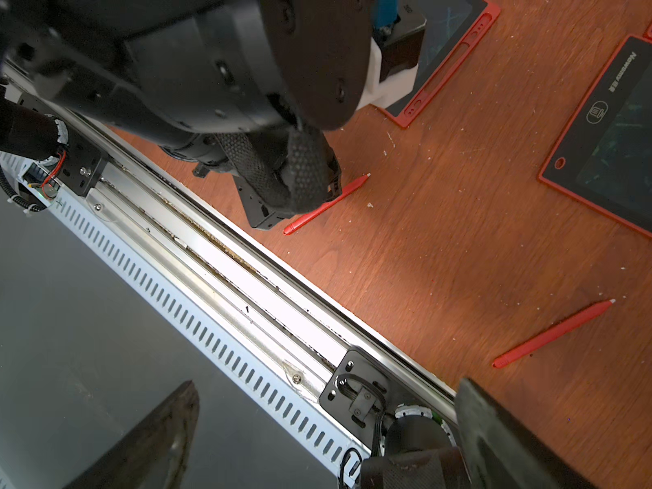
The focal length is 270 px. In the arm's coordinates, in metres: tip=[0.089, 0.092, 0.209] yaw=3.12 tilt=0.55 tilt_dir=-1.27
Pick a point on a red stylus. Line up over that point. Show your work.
Red stylus: pixel (595, 309)
Going straight down, the gripper lands at: (369, 305)
Offset right in the picture ≈ 0.205 m
Offset up in the picture ≈ 0.004 m
Picture right, in the arm's axes = (cos(yaw), sin(yaw)) = (cos(3.12), sin(3.12)) = (-1.000, 0.022)
Picture up, in the arm's axes = (-sin(yaw), cos(yaw)) = (-0.022, -1.000)
Move = offset right * picture right + offset up * picture up = 0.205 * (-1.000, 0.022) + 0.004 * (-0.022, -1.000) = (-0.205, 0.001) m
Target = tip + move = (0.089, 0.092) + (-0.205, 0.001) = (-0.116, 0.093) m
Distance to move = sqrt((-0.205)^2 + 0.001^2) = 0.205 m
Lined up to begin with (within 0.02 m)? 0.205 >= 0.02, so no
